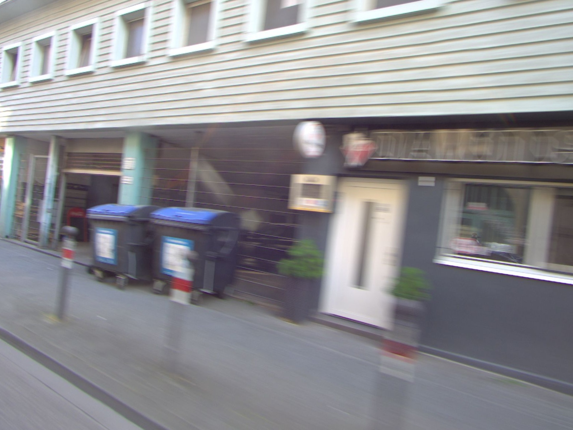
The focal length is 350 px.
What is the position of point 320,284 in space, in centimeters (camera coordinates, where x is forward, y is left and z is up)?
(521, -51, -100)

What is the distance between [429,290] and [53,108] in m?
9.81

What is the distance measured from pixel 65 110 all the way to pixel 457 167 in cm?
900

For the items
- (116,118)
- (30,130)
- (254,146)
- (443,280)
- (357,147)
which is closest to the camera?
(443,280)

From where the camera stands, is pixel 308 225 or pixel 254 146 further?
pixel 254 146

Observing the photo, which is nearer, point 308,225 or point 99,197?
point 308,225

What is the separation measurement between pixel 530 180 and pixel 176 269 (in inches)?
194

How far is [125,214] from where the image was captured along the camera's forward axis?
633cm

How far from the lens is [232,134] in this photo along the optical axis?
645 centimetres

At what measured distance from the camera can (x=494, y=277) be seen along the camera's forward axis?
4191 millimetres

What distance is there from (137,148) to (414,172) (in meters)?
5.83

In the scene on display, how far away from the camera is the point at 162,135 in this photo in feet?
23.9

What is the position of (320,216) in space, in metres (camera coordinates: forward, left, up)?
(5.23, -0.50, -0.02)

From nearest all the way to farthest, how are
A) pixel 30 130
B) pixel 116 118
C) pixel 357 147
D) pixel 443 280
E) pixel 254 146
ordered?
1. pixel 443 280
2. pixel 357 147
3. pixel 254 146
4. pixel 116 118
5. pixel 30 130

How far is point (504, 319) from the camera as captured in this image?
4.11 metres

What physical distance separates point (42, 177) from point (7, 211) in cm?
138

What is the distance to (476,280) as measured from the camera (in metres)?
4.28

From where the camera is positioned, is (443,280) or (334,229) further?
(334,229)

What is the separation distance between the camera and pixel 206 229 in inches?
207

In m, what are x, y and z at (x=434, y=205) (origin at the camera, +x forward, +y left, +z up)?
(4.58, -1.93, 0.11)

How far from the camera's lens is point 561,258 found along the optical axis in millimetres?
3983

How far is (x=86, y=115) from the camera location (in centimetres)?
839

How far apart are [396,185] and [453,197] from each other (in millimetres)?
803
